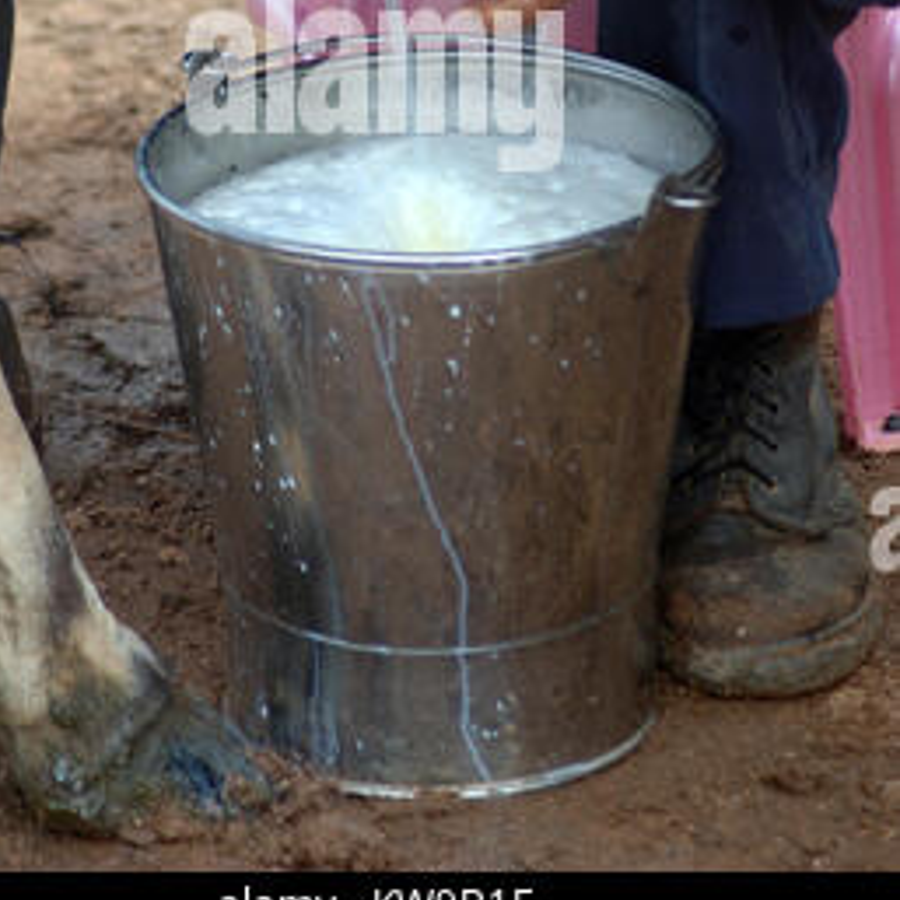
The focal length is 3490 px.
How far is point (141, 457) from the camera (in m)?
2.153
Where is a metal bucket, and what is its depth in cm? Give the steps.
Location: (439, 457)
Opposite edges: (439, 786), (460, 57)
Size in the image = √((460 - 439)² + (786 - 57)²) = 729 px
Actual size ≈ 36.8 cm
Depth = focal length · actual size / size in the image = 3490 · 36.8 / 729 = 176.2 cm
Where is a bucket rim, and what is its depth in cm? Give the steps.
Location: (442, 260)
Opposite edges: (141, 169), (723, 155)
Size in the image = √((723 - 141)² + (169 - 155)²) = 582 px
Actual size ≈ 29.1 cm
Depth = focal length · actual size / size in the image = 3490 · 29.1 / 582 = 174.5 cm
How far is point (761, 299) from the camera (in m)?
1.933
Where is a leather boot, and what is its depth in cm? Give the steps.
Location: (761, 523)
Opposite edges: (754, 330), (772, 695)
Size in the image = √((772 - 754)² + (695 - 330)²) = 365 px
Actual size ≈ 20.2 cm
Depth = focal length · actual size / size in the image = 3490 · 20.2 / 365 = 193.1 cm
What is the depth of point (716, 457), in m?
1.950
